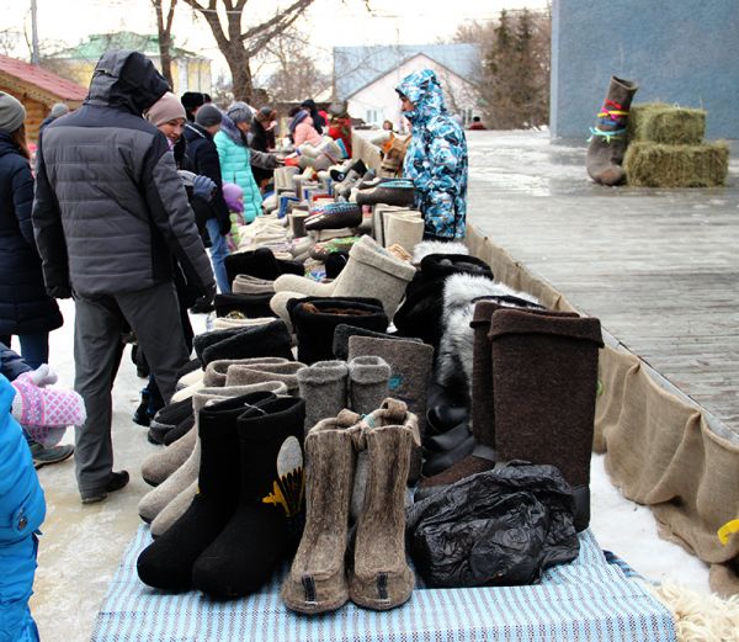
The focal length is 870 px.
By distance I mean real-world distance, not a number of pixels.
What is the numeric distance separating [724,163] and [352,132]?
622 centimetres

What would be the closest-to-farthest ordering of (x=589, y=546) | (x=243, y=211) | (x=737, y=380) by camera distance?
(x=589, y=546) → (x=737, y=380) → (x=243, y=211)

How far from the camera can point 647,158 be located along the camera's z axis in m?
10.1

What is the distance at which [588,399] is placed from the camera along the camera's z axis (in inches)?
86.4

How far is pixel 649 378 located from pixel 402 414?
1.51 meters

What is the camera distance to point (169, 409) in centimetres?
289

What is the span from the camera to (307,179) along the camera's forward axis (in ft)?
27.5

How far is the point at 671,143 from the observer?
33.8ft

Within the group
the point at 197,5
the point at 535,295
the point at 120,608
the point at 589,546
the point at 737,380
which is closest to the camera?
the point at 120,608

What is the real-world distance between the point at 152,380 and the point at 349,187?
96.1 inches

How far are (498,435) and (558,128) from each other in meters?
15.3

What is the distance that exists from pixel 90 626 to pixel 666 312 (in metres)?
2.98

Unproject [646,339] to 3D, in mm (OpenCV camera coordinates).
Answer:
(1211, 81, 3816)

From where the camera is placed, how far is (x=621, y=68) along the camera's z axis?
1594 cm

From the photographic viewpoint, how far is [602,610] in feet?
5.82

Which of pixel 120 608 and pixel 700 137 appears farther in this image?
pixel 700 137

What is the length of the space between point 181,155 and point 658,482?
169 inches

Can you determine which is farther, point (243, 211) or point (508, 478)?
point (243, 211)

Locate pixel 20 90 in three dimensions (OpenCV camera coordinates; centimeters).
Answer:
(-668, -440, 1667)

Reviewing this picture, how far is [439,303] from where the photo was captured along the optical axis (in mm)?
3062

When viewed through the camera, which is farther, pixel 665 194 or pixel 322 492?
pixel 665 194

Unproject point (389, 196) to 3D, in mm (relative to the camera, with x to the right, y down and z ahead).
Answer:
(115, -703, 4926)

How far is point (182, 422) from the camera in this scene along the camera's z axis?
2.73 meters
